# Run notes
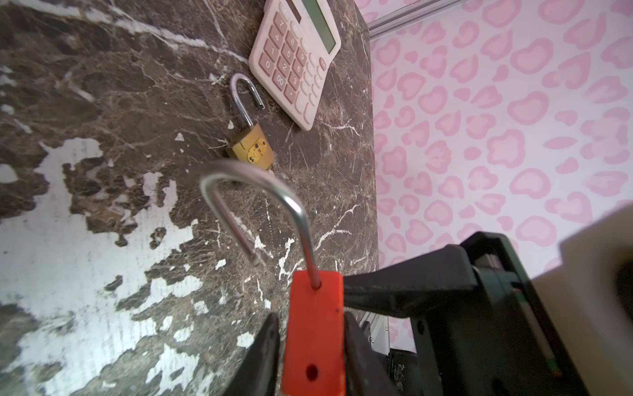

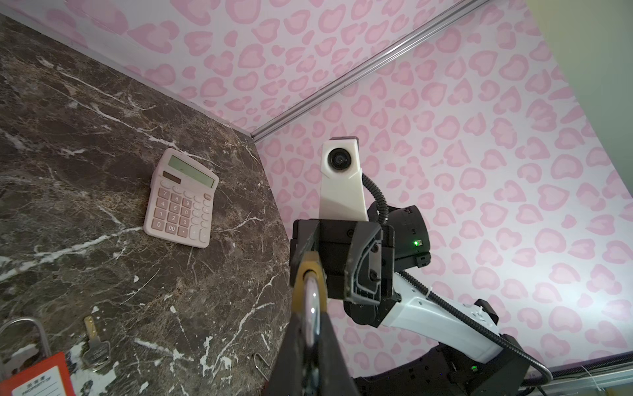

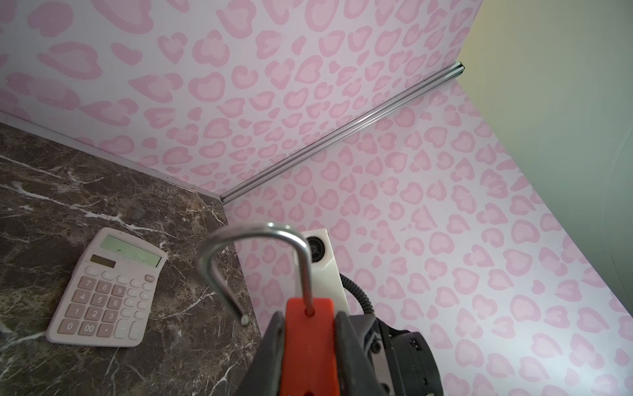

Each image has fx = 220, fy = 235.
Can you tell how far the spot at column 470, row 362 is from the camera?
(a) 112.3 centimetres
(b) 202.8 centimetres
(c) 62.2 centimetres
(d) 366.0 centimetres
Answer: c
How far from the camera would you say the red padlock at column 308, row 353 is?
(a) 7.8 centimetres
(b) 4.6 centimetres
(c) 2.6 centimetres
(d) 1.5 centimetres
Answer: a
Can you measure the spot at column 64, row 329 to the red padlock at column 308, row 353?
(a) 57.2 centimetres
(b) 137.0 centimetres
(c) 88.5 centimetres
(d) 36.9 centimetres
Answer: d
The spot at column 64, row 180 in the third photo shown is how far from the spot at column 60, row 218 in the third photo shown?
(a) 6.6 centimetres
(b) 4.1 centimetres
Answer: a
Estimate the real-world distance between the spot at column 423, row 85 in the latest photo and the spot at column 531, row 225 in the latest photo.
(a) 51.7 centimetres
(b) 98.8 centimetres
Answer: a
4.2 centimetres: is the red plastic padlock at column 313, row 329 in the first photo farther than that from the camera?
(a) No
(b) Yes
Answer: b
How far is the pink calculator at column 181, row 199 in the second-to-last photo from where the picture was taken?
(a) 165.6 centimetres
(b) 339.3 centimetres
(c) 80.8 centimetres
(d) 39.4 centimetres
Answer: d
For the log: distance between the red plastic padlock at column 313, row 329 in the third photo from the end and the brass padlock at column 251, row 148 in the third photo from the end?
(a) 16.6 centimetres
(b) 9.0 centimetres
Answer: a
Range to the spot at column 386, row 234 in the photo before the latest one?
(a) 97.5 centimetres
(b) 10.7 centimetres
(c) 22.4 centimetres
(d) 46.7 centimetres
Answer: c
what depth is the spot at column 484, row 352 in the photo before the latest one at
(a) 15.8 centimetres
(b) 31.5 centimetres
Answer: b
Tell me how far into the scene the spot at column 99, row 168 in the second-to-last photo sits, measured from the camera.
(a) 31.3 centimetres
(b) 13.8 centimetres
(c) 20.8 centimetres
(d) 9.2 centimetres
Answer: a
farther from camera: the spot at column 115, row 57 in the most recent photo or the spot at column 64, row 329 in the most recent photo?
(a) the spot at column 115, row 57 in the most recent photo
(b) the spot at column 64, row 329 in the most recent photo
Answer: a
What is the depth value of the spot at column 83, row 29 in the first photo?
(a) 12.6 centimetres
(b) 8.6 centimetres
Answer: a
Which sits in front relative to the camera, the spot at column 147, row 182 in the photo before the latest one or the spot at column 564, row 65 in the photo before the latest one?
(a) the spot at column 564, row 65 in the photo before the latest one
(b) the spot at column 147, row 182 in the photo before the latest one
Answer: b
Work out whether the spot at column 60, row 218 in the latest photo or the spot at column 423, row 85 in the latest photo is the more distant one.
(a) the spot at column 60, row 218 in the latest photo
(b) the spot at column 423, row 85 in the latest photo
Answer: b
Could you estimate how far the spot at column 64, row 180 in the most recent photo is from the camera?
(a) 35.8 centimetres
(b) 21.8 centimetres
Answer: a
